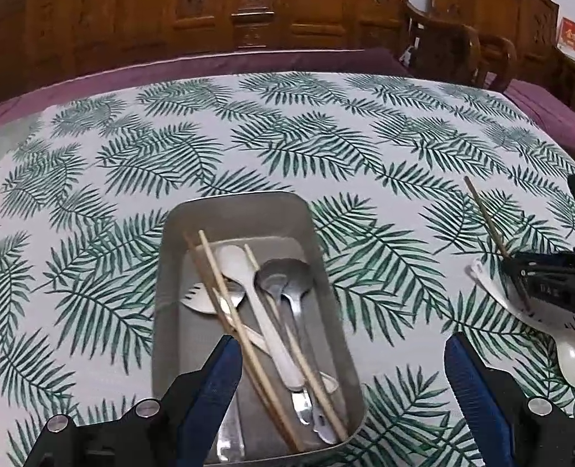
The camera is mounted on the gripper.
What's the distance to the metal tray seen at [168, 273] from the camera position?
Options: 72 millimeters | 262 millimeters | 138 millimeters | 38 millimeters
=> 262 millimeters
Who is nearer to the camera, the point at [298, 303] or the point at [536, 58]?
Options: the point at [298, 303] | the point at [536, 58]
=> the point at [298, 303]
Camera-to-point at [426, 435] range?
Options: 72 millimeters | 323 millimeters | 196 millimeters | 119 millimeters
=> 196 millimeters
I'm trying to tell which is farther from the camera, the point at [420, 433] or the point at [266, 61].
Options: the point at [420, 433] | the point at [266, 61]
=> the point at [266, 61]
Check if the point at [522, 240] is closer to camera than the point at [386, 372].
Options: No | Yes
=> No
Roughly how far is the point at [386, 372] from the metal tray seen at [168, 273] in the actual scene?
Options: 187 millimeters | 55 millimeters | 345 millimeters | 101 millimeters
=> 187 millimeters
